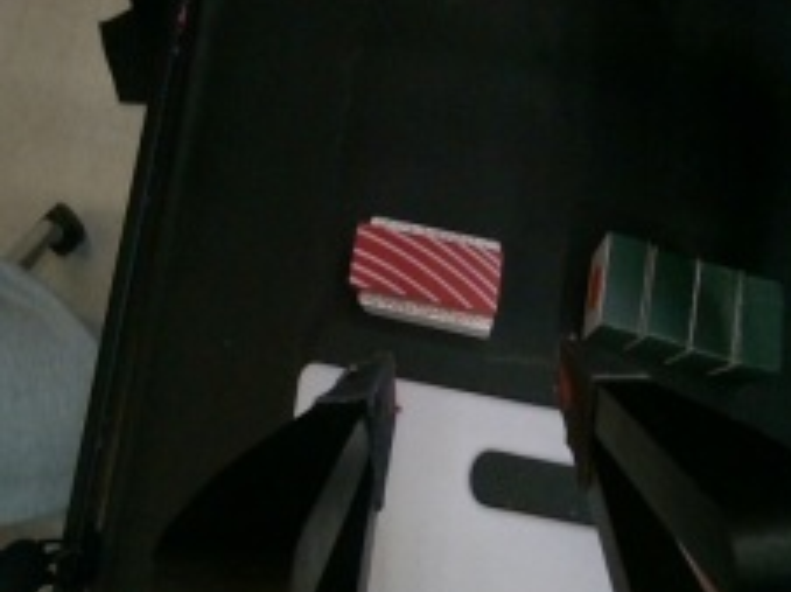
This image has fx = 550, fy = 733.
Could you tell me how long the salmon sushi at (432, 271) is in the real world in cm? Answer in a sentence.
Answer: It's about 7.5 cm long.
depth of the green block at (684, 306)
(in cm) Answer in a sentence.
Answer: I'd estimate 27.1 cm.
please estimate depth for the dark desk at (250, 246)
(in cm) Tell me briefly.
Answer: 31.4 cm, roughly.
What distance is the salmon sushi at (432, 271) from the camera at in cm? Answer in a sentence.
Answer: Its depth is about 28.3 cm.
